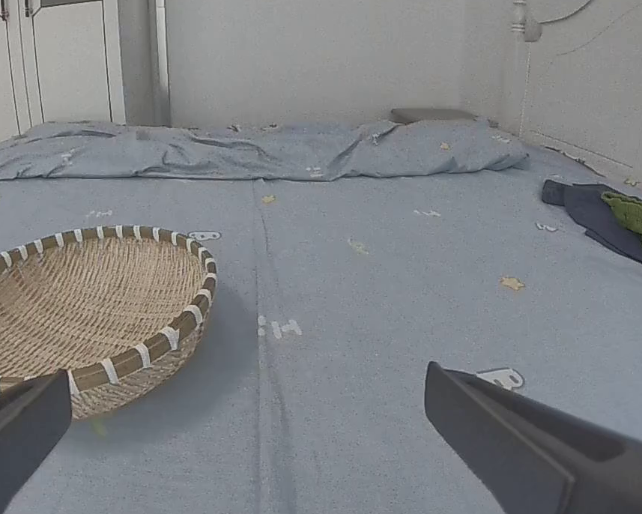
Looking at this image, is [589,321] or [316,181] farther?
[316,181]

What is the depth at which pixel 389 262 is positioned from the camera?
569 millimetres

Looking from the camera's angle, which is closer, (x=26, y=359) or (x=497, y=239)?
(x=26, y=359)

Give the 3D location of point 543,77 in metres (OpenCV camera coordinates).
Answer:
(0.843, -0.615, 1.263)

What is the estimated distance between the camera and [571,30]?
1.071 metres

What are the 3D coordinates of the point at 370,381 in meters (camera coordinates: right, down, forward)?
(0.048, 0.117, 0.370)

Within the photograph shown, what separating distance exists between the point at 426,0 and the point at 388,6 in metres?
0.214

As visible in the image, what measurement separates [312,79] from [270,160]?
1.096 metres

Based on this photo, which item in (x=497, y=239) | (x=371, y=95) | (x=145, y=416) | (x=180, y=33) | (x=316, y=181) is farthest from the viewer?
(x=371, y=95)

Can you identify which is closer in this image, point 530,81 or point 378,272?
point 378,272

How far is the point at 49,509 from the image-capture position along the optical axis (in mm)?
211

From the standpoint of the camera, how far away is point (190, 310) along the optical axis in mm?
303

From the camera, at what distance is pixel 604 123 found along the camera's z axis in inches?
41.25

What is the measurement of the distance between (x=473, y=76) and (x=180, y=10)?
1.480 metres

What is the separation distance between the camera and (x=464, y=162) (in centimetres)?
97.8

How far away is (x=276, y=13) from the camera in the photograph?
158.3 cm

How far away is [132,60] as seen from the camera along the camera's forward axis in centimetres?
125.5

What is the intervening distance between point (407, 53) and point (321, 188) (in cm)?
138.5

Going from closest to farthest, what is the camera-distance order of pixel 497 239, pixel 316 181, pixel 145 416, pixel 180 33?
pixel 145 416, pixel 497 239, pixel 316 181, pixel 180 33

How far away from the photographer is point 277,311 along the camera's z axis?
0.448 meters

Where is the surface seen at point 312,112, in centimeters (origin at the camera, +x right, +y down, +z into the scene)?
(-3.1, -70.0, 181.1)

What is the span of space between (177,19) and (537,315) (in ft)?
5.905

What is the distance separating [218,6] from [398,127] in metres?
1.110
